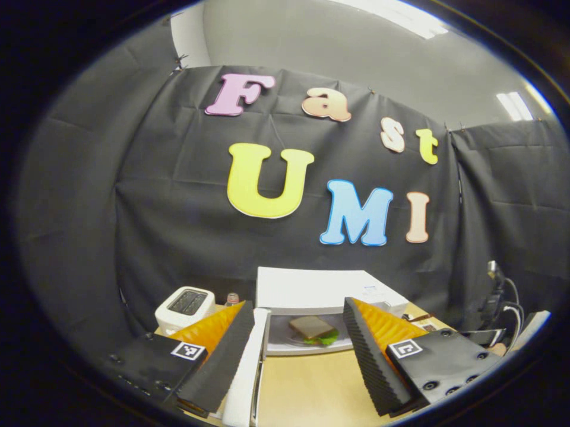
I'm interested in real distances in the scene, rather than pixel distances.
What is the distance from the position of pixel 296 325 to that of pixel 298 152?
0.760 meters

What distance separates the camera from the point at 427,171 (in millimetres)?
884

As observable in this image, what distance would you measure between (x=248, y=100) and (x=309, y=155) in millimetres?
436

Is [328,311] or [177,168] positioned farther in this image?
[177,168]

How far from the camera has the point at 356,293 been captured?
474mm

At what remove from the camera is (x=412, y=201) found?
2.788 feet

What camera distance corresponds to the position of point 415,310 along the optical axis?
2.221 ft

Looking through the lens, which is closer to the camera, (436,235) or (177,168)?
(177,168)

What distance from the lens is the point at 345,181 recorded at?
80.1 cm

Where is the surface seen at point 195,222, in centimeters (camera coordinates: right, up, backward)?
(-34.6, -3.9, -67.6)

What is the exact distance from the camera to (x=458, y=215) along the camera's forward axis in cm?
83.5

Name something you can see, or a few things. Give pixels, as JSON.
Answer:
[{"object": "open door", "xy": [244, 373]}]

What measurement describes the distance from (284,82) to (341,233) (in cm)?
91.6

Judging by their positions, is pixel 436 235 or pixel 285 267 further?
pixel 436 235

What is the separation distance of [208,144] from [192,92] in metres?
0.389

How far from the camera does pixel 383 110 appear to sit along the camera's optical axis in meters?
0.848

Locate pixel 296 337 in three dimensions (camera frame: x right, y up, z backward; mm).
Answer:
(32, -486, -527)

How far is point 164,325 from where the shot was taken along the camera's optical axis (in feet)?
1.112
